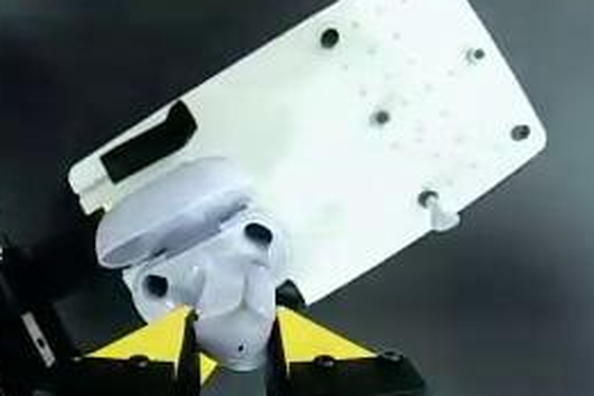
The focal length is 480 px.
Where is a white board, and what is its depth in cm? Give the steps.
Pixel: (394, 112)
Endpoints: (248, 57), (374, 268)
Apparent span = √((374 − 248)² + (268 − 57)²) = 246 px
Real span ≈ 15.9 cm
Distance = focal length × real span / apparent span = 480 × 15.9 / 246 = 31.0 cm
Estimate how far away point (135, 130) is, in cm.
31.7
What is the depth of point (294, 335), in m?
0.101
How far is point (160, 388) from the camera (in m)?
0.081
